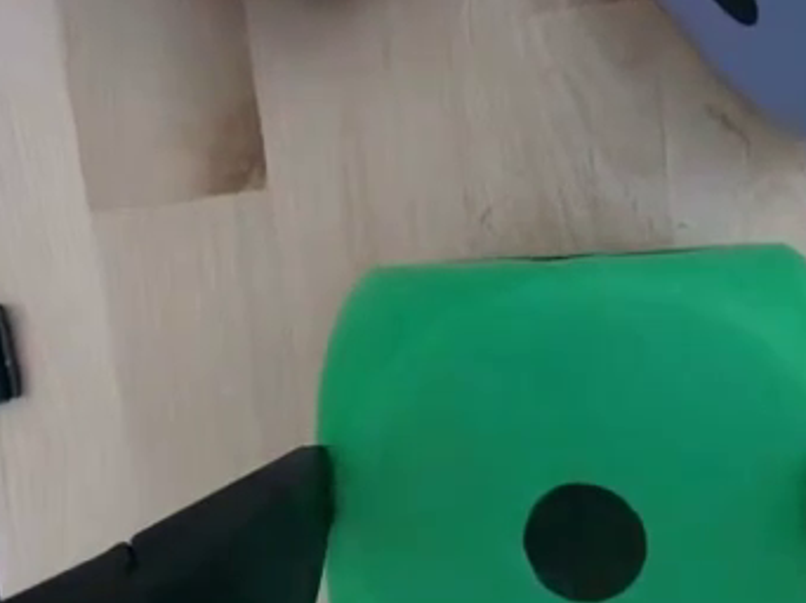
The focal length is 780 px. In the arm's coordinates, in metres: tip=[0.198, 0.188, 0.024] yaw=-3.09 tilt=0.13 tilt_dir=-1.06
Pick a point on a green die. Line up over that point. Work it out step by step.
Green die: pixel (588, 498)
Where the gripper would land: (572, 482)
Offset right in the picture ≈ 0.002 m
Offset up in the picture ≈ 0.000 m
Picture right, in the arm's axes = (cos(yaw), sin(yaw)) = (cos(-3.09), sin(-3.09)) = (-0.999, -0.052)
Picture up, in the arm's axes = (-sin(yaw), cos(yaw)) = (0.052, -0.999)
Move = offset right · picture right + offset up · picture up = 0.002 · (-0.999, -0.052) + 0.000 · (0.052, -0.999) = (-0.002, 0.000) m
Target = tip + move = (0.198, 0.188) + (-0.002, 0.000) = (0.196, 0.188) m
Length of the move = √((-0.002)² + 0.000²) = 0.002 m
Already lined up (within 0.02 m)? 0.002 < 0.02, so yes
